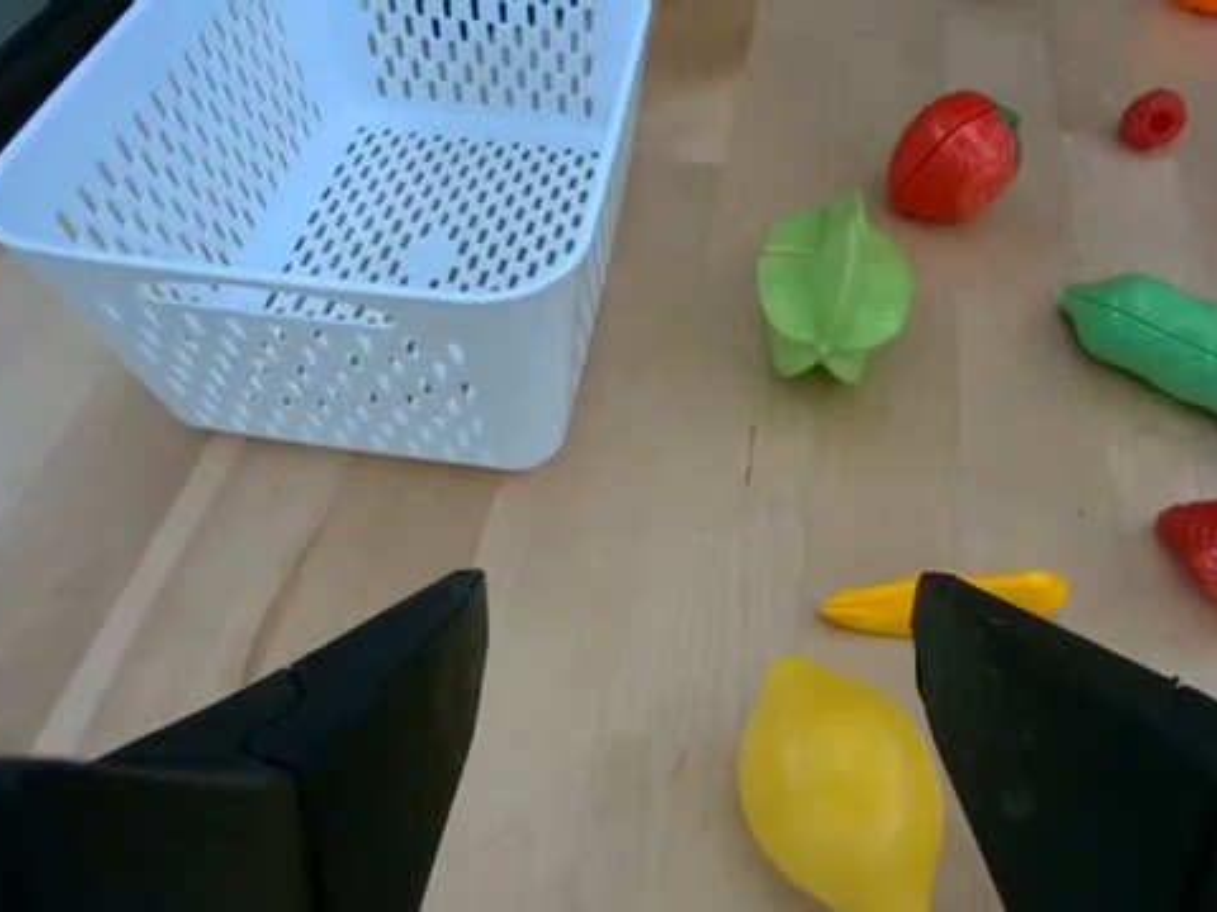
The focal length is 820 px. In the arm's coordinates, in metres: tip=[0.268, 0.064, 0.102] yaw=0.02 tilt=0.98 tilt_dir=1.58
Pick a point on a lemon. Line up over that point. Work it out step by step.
Lemon: at (840, 786)
Where the gripper would land: (651, 807)
Gap right in the image ≈ 0.038 m
Gap up in the image ≈ -0.003 m
Image right, in the arm's axes = (cos(yaw), sin(yaw)) = (cos(0.02), sin(0.02)) = (1.000, 0.020)
Image up, in the arm's axes = (-sin(yaw), cos(yaw)) = (-0.020, 1.000)
Move = gap right × image right + gap up × image up = 0.038 × (1.000, 0.020) + (-0.003) × (-0.020, 1.000) = (0.038, -0.002) m
Goal = tip + move = (0.268, 0.064) + (0.038, -0.002) = (0.306, 0.062) m
Distance to move = √(0.038² + (-0.002)²) = 0.038 m
Lined up already (within 0.02 m)? 0.038 ≥ 0.02, so no
